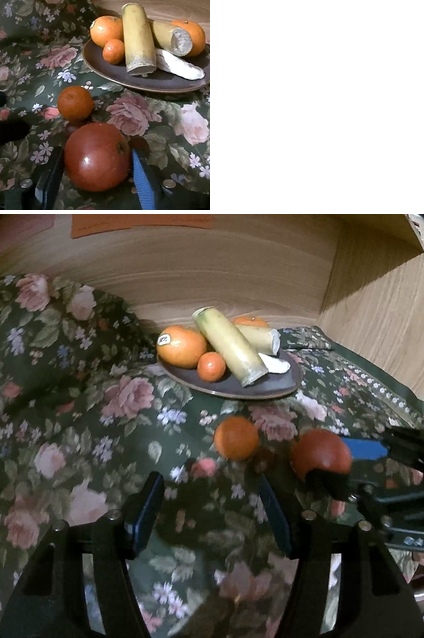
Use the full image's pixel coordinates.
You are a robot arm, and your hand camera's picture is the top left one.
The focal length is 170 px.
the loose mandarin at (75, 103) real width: 3.8 cm
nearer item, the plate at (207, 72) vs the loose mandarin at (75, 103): the loose mandarin
